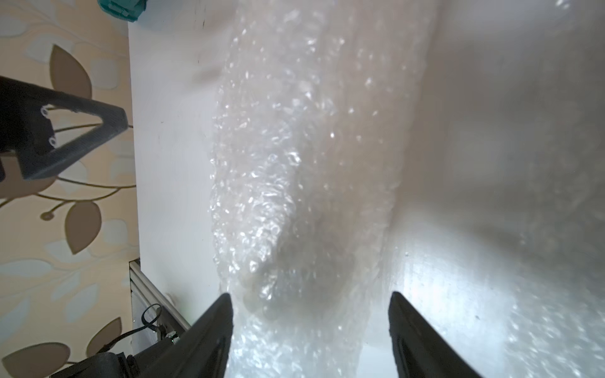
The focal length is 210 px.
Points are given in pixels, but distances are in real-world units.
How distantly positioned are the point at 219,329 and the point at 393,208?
115 millimetres

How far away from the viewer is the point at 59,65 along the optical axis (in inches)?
16.86

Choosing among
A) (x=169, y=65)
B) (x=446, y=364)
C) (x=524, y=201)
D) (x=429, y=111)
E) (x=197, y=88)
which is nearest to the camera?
(x=446, y=364)

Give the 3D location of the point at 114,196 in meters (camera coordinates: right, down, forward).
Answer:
(-0.470, 0.023, 0.518)

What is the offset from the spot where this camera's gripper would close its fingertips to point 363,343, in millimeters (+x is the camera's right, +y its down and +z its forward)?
(43, 60, 64)

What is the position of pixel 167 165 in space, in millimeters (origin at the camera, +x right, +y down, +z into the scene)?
(-233, -32, 354)

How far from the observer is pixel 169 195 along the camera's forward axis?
357 mm

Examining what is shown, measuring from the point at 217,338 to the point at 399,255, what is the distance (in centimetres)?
11.3

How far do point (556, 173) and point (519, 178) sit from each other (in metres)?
0.01

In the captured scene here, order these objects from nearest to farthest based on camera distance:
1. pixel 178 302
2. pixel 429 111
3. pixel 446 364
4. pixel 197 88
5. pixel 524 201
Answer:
pixel 446 364 < pixel 524 201 < pixel 429 111 < pixel 197 88 < pixel 178 302

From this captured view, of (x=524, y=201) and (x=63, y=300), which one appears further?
(x=63, y=300)

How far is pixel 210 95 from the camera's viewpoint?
0.26 metres

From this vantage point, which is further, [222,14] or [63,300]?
[63,300]

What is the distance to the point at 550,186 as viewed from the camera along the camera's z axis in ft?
0.32

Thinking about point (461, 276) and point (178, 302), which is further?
point (178, 302)

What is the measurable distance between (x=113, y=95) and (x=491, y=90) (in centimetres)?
69.0

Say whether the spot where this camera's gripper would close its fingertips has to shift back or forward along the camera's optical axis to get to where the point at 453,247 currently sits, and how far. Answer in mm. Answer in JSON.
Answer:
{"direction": "forward", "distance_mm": 26}

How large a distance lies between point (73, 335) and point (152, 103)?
0.56 m

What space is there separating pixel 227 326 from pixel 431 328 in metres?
0.08

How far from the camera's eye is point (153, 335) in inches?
17.03

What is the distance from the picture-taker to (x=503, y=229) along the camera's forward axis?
10.9 centimetres

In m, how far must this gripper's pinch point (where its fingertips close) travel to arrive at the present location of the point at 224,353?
0.04

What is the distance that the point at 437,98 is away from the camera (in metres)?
0.12

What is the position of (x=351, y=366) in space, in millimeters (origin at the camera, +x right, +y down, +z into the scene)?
(36, 133, 167)

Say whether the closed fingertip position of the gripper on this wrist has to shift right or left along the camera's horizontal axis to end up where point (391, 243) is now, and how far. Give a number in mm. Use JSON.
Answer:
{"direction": "right", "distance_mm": 57}

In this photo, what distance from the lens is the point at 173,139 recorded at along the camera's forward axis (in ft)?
1.09

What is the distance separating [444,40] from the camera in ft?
0.39
